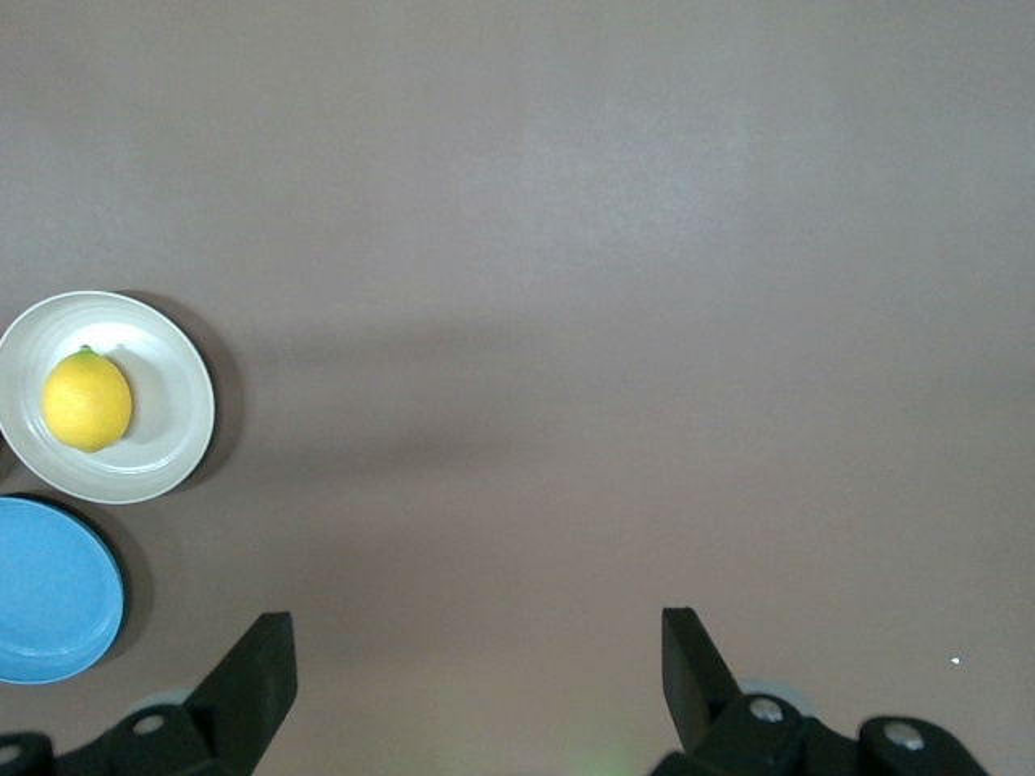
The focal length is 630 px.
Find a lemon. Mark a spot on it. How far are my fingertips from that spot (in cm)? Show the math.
Where the fingertips would meet: pixel (480, 618), depth: about 16.4 cm
Lemon: pixel (88, 403), depth: about 52.0 cm
Ahead = object depth - fingertip depth = 52.0 - 16.4 = 35.6 cm
Right of the fingertips: about -35.3 cm
Down from the fingertips: about -4.9 cm
Distance = sqrt(ahead^2 + right^2 + down^2) = sqrt(35.6^2 + (-35.3)^2 + (-4.9)^2) = 50.4 cm
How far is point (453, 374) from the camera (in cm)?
57.8
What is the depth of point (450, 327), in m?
0.57
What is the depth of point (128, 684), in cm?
63.6
